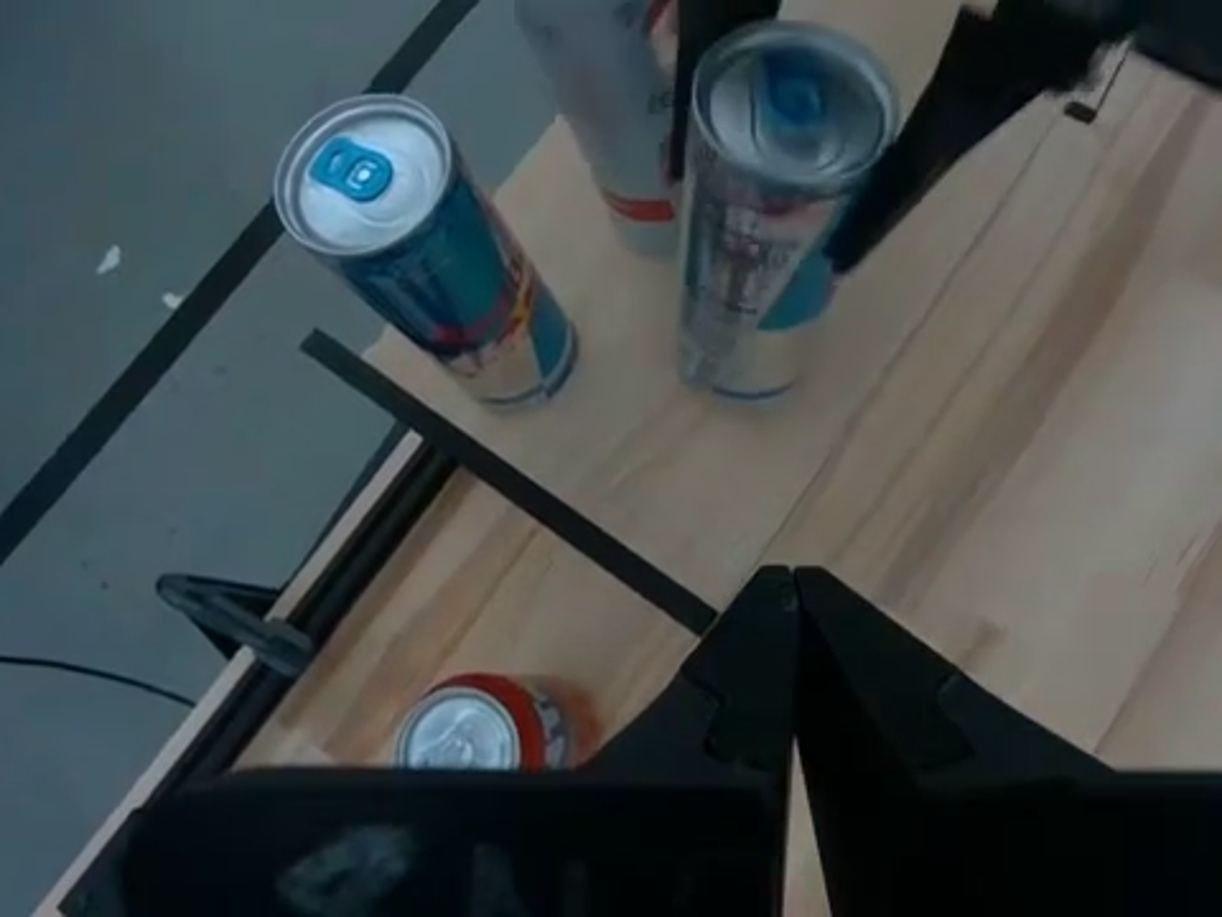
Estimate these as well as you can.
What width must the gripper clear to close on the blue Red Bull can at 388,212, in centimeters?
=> 4.8cm
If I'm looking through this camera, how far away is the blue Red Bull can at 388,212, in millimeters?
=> 225mm
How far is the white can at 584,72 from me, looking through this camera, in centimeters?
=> 25.0cm
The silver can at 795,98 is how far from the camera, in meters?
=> 0.203m
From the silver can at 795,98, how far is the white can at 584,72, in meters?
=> 0.081m
